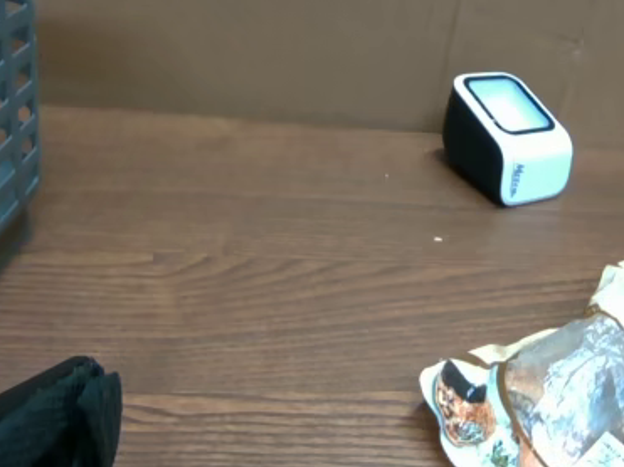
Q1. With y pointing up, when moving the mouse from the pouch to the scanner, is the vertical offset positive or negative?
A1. positive

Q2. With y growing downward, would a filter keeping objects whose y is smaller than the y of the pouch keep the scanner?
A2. yes

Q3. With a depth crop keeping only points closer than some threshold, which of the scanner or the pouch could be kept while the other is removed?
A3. the pouch

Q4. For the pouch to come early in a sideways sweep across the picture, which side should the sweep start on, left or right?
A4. right

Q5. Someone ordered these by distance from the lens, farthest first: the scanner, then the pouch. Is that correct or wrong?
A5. correct

